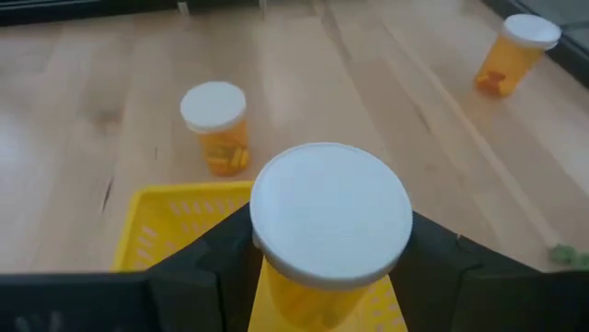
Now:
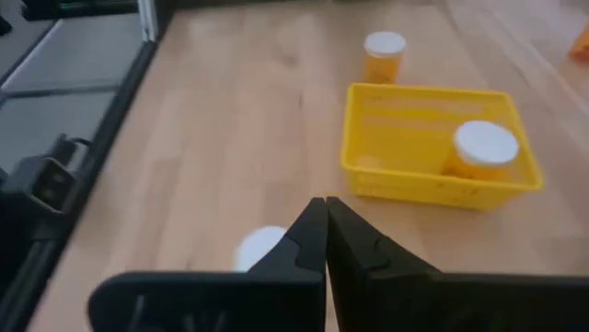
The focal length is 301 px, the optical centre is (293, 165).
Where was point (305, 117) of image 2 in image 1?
[109, 227]
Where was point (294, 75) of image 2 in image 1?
[107, 143]
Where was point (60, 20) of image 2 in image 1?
out of view
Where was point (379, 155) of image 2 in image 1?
hidden
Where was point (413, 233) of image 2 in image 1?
out of view
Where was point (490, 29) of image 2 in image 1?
[384, 50]
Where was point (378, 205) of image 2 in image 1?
out of view
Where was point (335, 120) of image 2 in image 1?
hidden
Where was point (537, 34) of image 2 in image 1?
[438, 55]
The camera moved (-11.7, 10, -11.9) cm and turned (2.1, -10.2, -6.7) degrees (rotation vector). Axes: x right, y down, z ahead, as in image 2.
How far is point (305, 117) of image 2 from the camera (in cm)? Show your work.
In image 1: (109, 227)
Lens distortion: small
Corrected for the turn = (109, 227) rotated by (-2.1, 10.2, 6.7) degrees = (169, 215)
Disparity in x = 169 − 305 = -136 px
Pixels from centre = 169 − 293 = -124 px
Depth = (focal length × move right − pixels from centre × move ahead) / disparity = (301 × (-11.7) − (-124) × (-11.9)) / (-136) = (-3521.7 − 1475.6) / (-136) = -4997.3 / (-136) = 36.7 cm
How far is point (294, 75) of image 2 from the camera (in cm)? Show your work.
In image 1: (107, 143)
Lens distortion: small
Corrected for the turn = (107, 143) rotated by (-2.1, 10.2, 6.7) degrees = (177, 139)
Disparity in x = 177 − 294 = -117 px
Pixels from centre = 177 − 293 = -116 px
Depth = (focal length × move right − pixels from centre × move ahead) / disparity = (301 × (-11.7) − (-116) × (-11.9)) / (-117) = (-3521.7 − 1380.4) / (-117) = -4902.1 / (-117) = 41.9 cm
